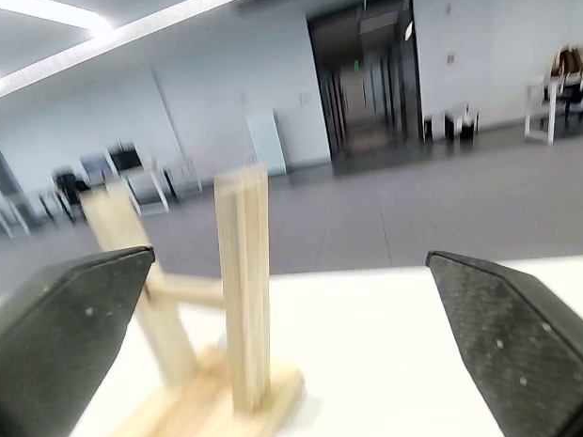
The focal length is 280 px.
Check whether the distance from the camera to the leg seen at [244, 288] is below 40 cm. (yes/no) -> yes
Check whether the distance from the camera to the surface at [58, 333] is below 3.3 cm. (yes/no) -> no
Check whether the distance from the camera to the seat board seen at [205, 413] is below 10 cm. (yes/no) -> no
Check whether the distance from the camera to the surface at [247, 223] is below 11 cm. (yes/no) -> no
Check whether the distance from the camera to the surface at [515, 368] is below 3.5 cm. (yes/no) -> no
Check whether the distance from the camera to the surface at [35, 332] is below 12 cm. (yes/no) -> yes
